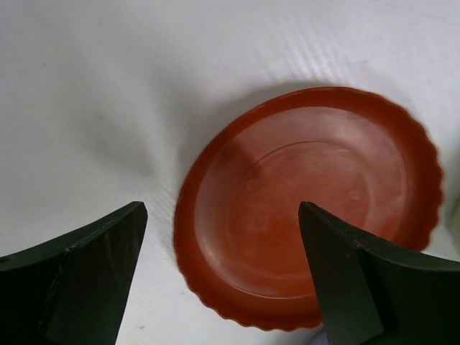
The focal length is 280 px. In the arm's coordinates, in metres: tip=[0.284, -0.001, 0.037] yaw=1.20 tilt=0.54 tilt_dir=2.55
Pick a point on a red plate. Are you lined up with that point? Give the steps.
Red plate: pixel (341, 149)
Where the gripper would land: (217, 188)
Gap right in the image: about 0.077 m
Gap up in the image: about 0.022 m
Image right, in the arm's axes = (cos(yaw), sin(yaw)) = (cos(1.20), sin(1.20)) = (0.362, 0.932)
Image up, in the arm's axes = (-sin(yaw), cos(yaw)) = (-0.932, 0.362)
Move = gap right * image right + gap up * image up = 0.077 * (0.362, 0.932) + 0.022 * (-0.932, 0.362) = (0.007, 0.080) m
Target = tip + move = (0.284, -0.001) + (0.007, 0.080) = (0.291, 0.079) m
Distance to move = sqrt(0.007^2 + 0.080^2) = 0.080 m
Lined up (within 0.02 m)? 0.080 >= 0.02, so no
